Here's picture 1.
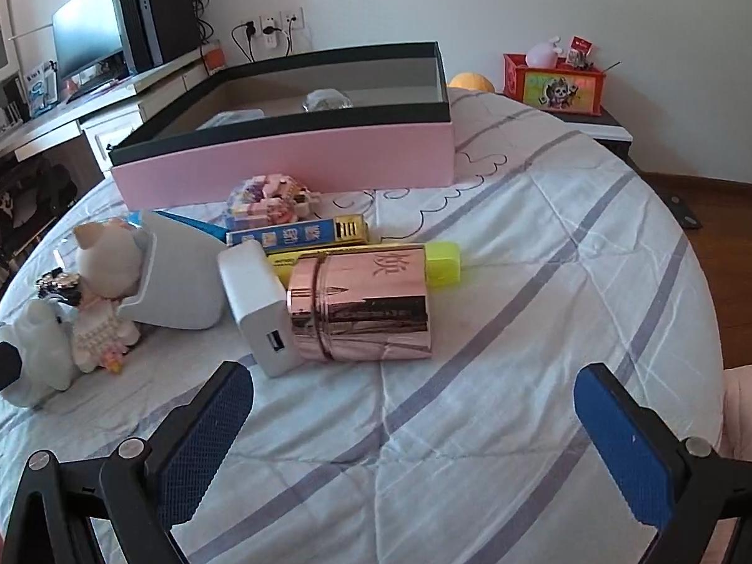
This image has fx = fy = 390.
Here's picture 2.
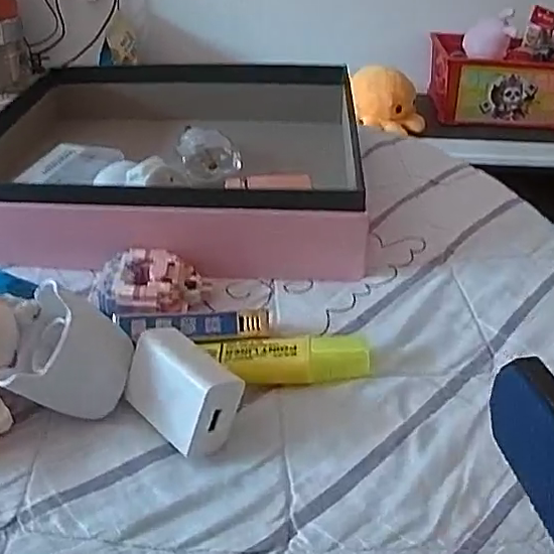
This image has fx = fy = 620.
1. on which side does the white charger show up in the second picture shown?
left
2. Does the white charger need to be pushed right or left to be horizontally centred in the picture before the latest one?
right
